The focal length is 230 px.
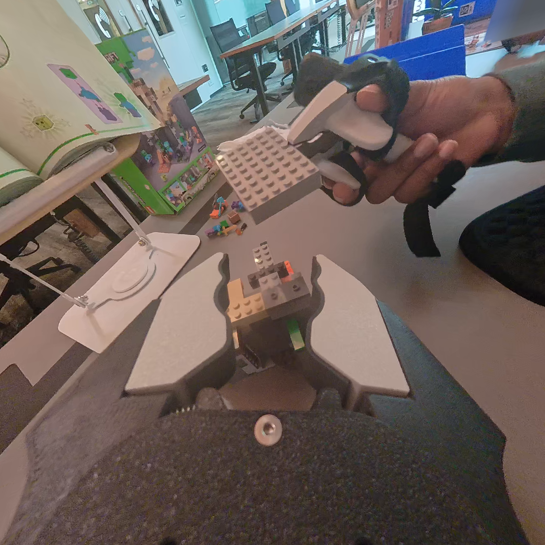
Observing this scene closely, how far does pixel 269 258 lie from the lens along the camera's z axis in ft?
0.65

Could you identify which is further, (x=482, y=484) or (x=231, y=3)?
(x=231, y=3)

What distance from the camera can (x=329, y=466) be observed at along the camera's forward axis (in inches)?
1.73

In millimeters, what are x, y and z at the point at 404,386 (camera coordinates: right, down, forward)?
(36, 31, 62)

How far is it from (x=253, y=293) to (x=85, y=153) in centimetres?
26.8

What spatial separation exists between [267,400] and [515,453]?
17.2 centimetres

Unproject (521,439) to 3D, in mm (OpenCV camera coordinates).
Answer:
(162, 109, 149)

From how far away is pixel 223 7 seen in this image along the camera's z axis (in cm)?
457.3

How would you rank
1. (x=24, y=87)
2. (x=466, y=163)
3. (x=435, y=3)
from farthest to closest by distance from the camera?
(x=435, y=3) > (x=24, y=87) > (x=466, y=163)

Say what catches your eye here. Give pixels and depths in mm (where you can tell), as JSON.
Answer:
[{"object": "brick build", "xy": [271, 297], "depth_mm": 160}, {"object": "table", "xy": [383, 295]}]

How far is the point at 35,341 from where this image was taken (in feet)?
1.19

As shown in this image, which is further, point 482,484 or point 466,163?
point 466,163

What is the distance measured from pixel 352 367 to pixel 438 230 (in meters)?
0.28

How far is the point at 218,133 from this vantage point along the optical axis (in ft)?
10.96

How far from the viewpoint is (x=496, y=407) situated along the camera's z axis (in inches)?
6.38

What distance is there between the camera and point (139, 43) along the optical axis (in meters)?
0.40

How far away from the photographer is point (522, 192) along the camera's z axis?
0.27 metres

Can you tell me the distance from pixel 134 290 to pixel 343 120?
0.36m
